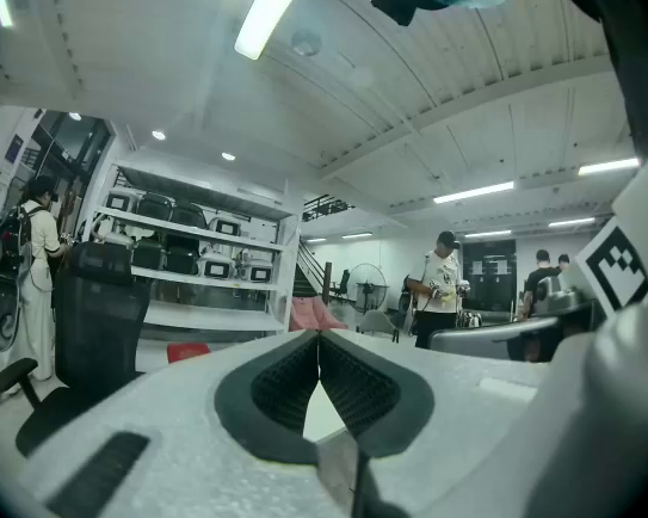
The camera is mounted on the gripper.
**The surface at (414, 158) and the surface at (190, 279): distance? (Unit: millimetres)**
approx. 3128 millimetres

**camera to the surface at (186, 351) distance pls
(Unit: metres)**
approx. 0.594 metres

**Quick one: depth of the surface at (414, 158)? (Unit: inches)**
approx. 88.7 inches

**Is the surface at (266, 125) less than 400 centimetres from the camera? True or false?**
true

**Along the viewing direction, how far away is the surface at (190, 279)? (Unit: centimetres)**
approx. 133.2 centimetres

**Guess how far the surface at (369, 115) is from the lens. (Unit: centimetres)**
approx. 162.2 centimetres

